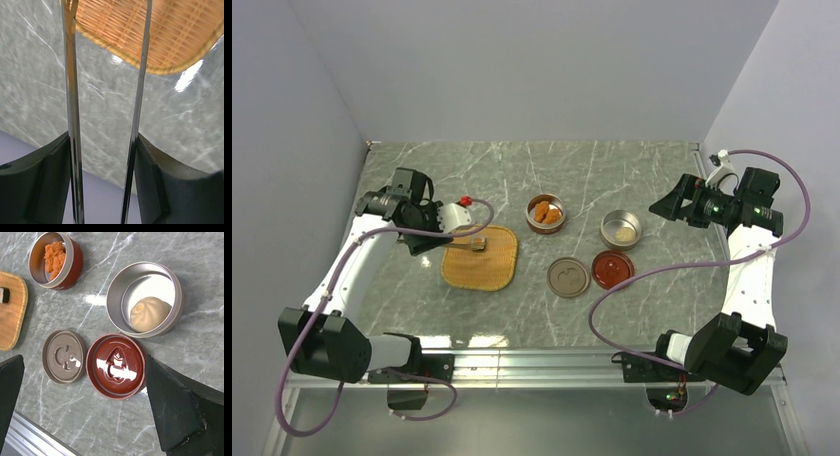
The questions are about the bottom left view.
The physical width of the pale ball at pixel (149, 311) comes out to 0.059 m.
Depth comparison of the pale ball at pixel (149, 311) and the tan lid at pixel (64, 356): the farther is the tan lid.
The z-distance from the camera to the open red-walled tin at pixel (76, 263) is 0.418 m.
